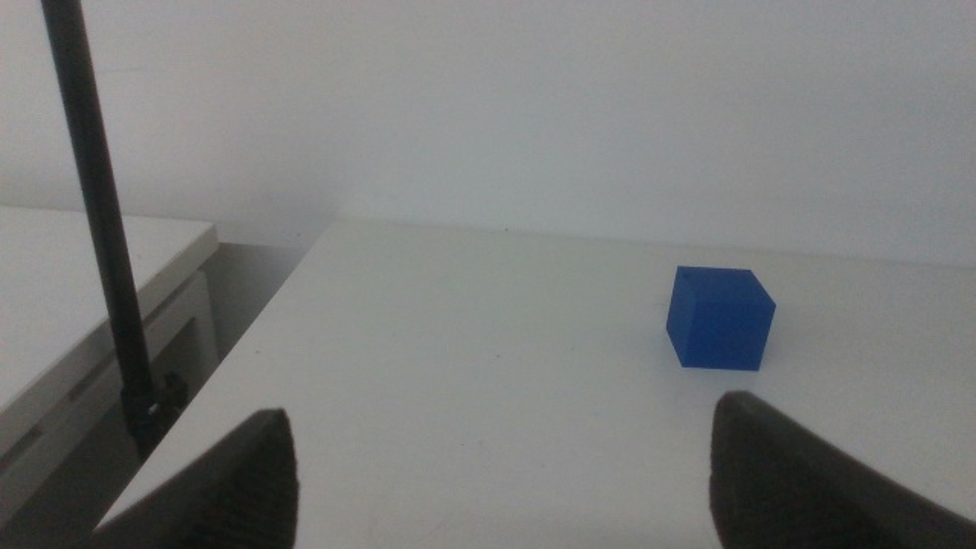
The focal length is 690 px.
- The blue cube sideways from the fingers: how far (cm)?
- 14.5 cm to the right.
- The thin black pole — how far ahead of the fingertips along the approach axis (cm)?
- About 32.2 cm.
- Does the thin black pole lie left or right of the jaws?
- Left.
- Is the gripper going to be short of the blue cube even after moving 67 cm in the direction it points?
- No.
